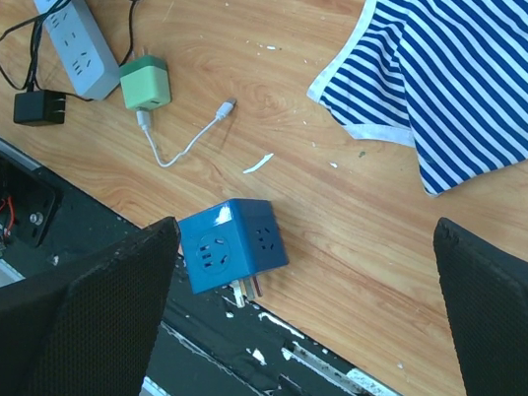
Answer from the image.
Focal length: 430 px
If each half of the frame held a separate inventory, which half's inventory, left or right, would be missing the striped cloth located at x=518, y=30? left
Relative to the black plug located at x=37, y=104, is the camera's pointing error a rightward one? yes
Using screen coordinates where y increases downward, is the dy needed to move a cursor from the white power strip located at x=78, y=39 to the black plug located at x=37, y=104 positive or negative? positive
